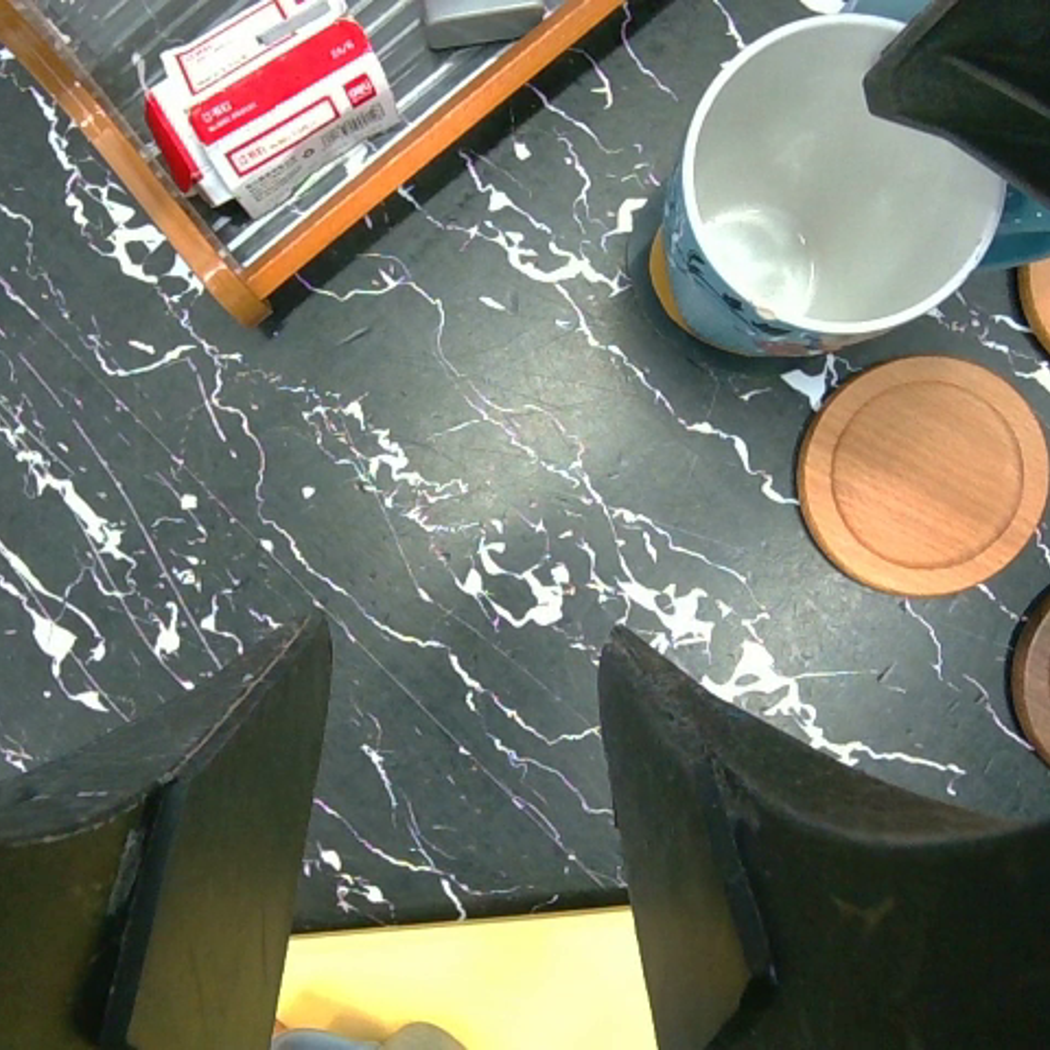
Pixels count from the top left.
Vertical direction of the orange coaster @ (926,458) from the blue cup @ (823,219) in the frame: down
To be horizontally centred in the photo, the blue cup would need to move left.
